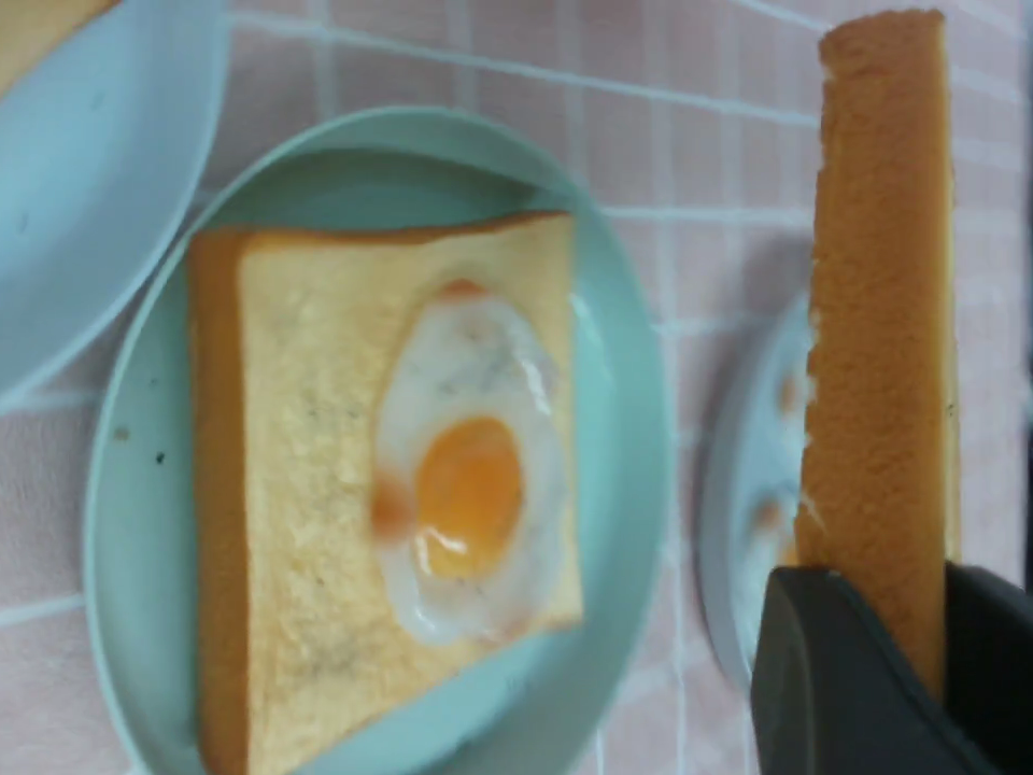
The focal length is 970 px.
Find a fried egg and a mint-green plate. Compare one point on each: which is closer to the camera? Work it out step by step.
Fried egg: pixel (462, 475), depth ≈ 22.3 cm
Mint-green plate: pixel (128, 517), depth ≈ 19.4 cm
Compare the depths: 19.4 < 22.3
Closer to the camera: mint-green plate
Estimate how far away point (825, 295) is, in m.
0.11
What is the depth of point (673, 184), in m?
0.36
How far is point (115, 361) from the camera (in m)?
0.18
